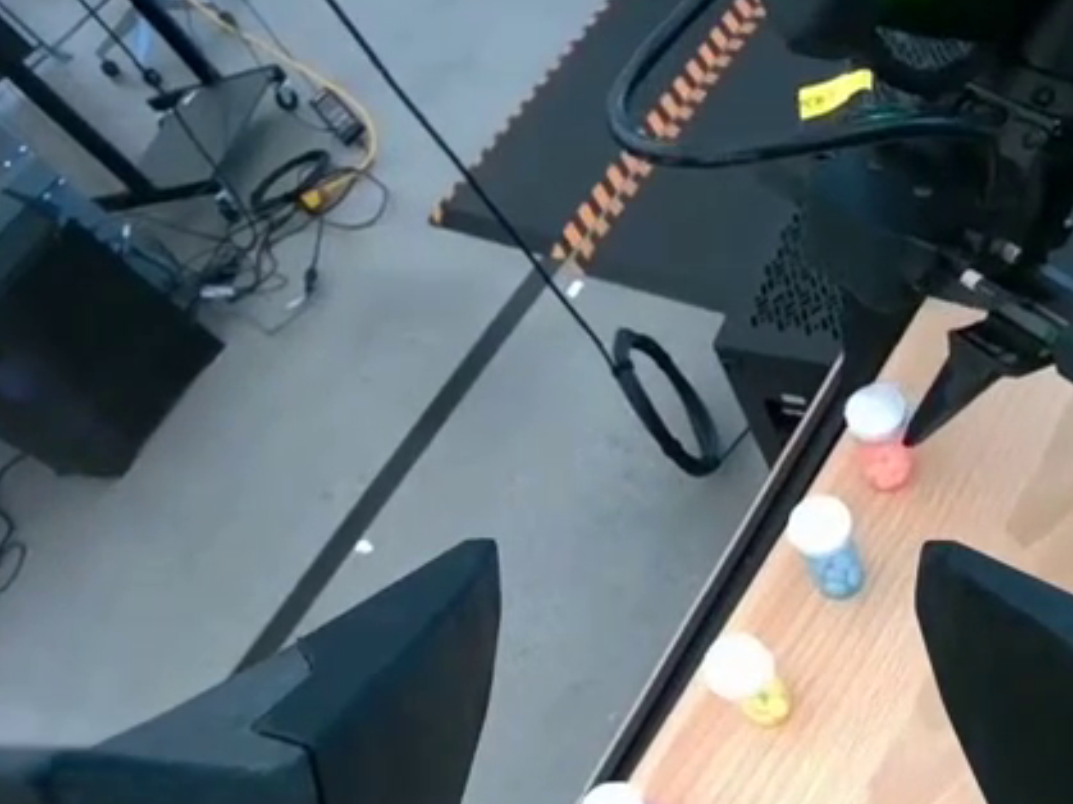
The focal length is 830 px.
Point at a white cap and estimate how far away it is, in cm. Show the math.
Location: (820, 518)
Endpoints: (787, 524), (851, 524)
Apparent size = 851 - 787 = 64 px
True size ≈ 2.7 cm
Distance = focal length × true size / apparent size = 830 × 2.7 / 64 = 35.0 cm
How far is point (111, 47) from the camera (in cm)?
291.5
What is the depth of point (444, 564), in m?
0.097
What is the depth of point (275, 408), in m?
2.073
